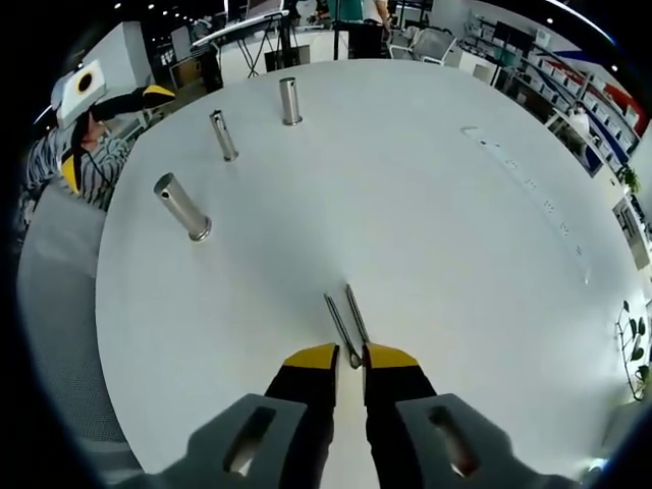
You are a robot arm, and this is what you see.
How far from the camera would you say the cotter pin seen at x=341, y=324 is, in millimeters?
136 mm

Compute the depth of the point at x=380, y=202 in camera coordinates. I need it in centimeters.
18.3 cm

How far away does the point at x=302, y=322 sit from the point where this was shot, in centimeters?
13.6 cm

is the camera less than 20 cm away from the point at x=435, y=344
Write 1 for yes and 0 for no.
1

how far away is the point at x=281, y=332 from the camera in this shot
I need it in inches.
5.2 in

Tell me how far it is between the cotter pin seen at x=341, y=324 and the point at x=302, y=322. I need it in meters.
0.026 m

